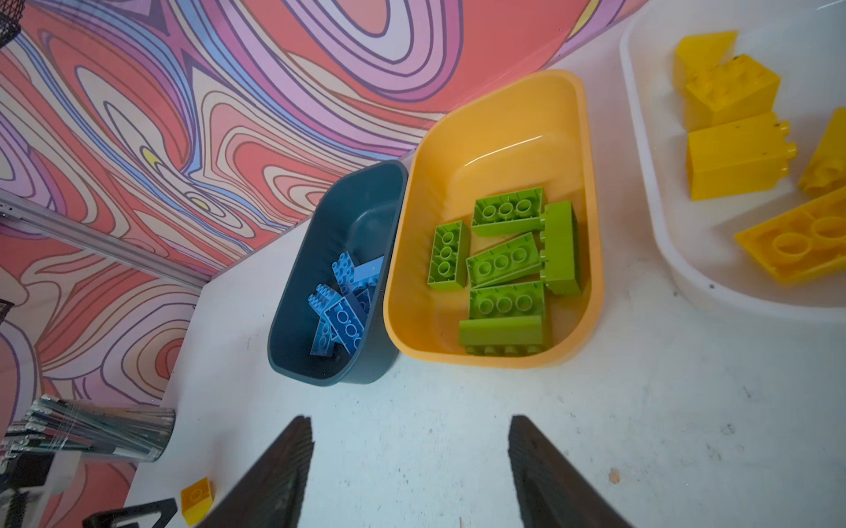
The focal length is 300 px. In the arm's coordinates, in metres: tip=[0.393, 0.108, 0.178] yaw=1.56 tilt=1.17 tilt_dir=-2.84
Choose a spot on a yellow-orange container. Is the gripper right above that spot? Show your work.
Yellow-orange container: pixel (512, 141)
Spot straight below the gripper: (543, 456)
Offset right in the picture ≈ 0.047 m (as if seen from straight overhead; perspective puts the point's pixel left of the landing spot)
Offset up in the picture ≈ 0.272 m
Picture right, in the arm's axes = (cos(yaw), sin(yaw)) = (cos(1.56), sin(1.56)) = (0.011, 1.000)
Picture up, in the arm's axes = (-sin(yaw), cos(yaw)) = (-1.000, 0.011)
Move = offset right × picture right + offset up × picture up = 0.047 × (0.011, 1.000) + 0.272 × (-1.000, 0.011) = (-0.271, 0.050) m
Goal = tip + move = (0.393, 0.108) + (-0.271, 0.050) = (0.122, 0.158) m
Length of the move = √((-0.271)² + 0.050²) = 0.276 m
Lined up (within 0.02 m)? 0.276 ≥ 0.02, so no
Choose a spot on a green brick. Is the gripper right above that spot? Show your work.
Green brick: pixel (506, 213)
Spot straight below the gripper: (543, 456)
Offset right in the picture ≈ 0.023 m (as if seen from straight overhead; perspective puts the point's pixel left of the landing spot)
Offset up in the picture ≈ 0.177 m
Picture right, in the arm's axes = (cos(yaw), sin(yaw)) = (cos(1.56), sin(1.56)) = (0.011, 1.000)
Picture up, in the arm's axes = (-sin(yaw), cos(yaw)) = (-1.000, 0.011)
Move = offset right × picture right + offset up × picture up = 0.023 × (0.011, 1.000) + 0.177 × (-1.000, 0.011) = (-0.177, 0.025) m
Goal = tip + move = (0.393, 0.108) + (-0.177, 0.025) = (0.216, 0.133) m
Length of the move = √((-0.177)² + 0.025²) = 0.179 m
Lined up (within 0.02 m)? 0.179 ≥ 0.02, so no
